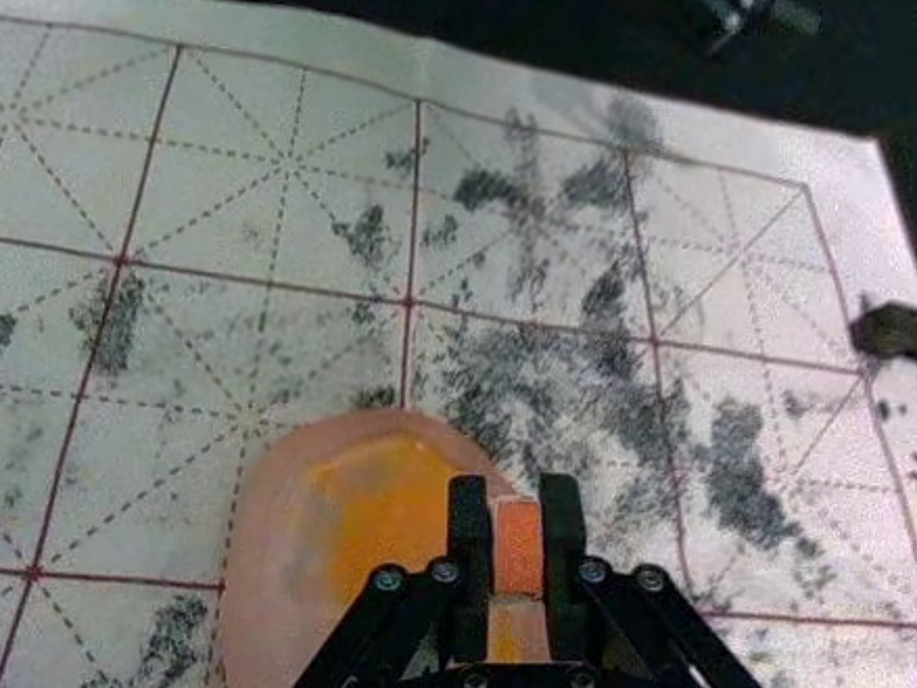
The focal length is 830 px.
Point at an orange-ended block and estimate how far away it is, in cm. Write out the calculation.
Pixel: (516, 517)
Endpoints: (518, 498), (518, 594)
Size in pixels = 594 − 498 = 96 px
True size ≈ 1.7 cm
Distance from the camera = focal length × true size / size in pixels = 830 × 1.7 / 96 = 14.7 cm
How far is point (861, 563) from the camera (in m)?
0.294
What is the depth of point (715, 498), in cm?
29.1
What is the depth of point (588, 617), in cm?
14.2
